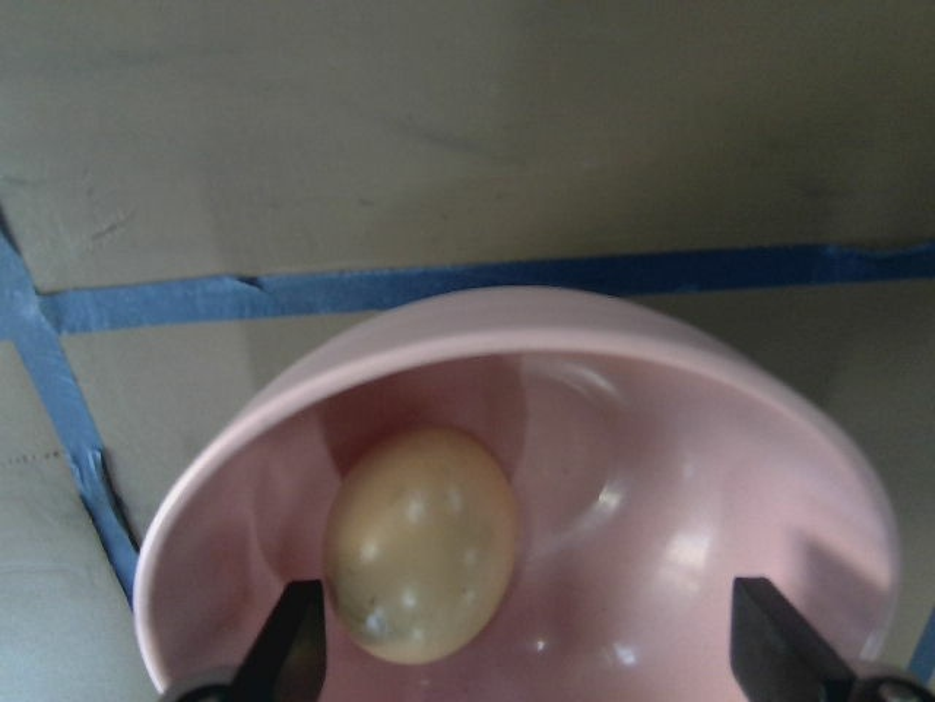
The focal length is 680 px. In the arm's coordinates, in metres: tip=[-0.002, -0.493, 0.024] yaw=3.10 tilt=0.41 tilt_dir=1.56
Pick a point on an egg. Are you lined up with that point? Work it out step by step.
Egg: pixel (424, 522)
Going straight down, the gripper lands at: (518, 542)
Error right in the picture ≈ -0.022 m
Error up in the picture ≈ 0.030 m
Picture right, in the arm's axes = (cos(yaw), sin(yaw)) = (cos(3.10), sin(3.10)) = (-0.999, 0.042)
Picture up, in the arm's axes = (-sin(yaw), cos(yaw)) = (-0.042, -0.999)
Move = error right × picture right + error up × picture up = -0.022 × (-0.999, 0.042) + 0.030 × (-0.042, -0.999) = (0.021, -0.031) m
New position = tip + move = (-0.002, -0.493) + (0.021, -0.031) = (0.019, -0.524) m
Length of the move = √(0.021² + (-0.031)²) = 0.037 m
Lined up (within 0.02 m)? 0.037 ≥ 0.02, so no
